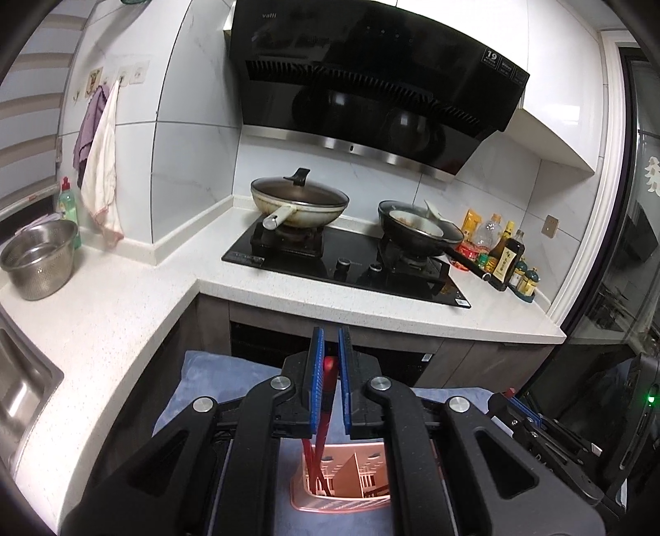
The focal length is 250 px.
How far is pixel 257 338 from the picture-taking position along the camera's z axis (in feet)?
2.130

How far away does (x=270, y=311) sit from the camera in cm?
60.2

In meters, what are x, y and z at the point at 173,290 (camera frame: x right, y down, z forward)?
(-0.350, 0.051, 0.486)

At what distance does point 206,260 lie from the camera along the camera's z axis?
627 mm

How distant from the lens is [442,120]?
0.721m

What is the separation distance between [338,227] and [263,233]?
0.385 meters

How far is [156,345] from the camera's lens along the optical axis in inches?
14.84

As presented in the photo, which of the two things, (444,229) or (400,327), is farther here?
(444,229)

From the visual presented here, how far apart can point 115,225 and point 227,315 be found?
1.288ft

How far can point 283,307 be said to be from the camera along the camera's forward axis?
583 millimetres

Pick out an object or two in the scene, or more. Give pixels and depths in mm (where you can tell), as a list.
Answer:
- frying pan [419,230]
- black range hood [371,90]: 673 mm
- lidded wok [298,203]: 672 mm
- two-burner gas hob [351,264]

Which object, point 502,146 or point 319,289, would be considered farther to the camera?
point 502,146

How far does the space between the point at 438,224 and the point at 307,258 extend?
501 mm

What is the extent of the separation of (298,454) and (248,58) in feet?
3.129

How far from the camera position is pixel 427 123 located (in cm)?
74.7

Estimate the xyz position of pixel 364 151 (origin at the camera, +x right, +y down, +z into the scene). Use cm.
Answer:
(13.1, -45.1, 90.2)

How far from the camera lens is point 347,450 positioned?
0.735 feet
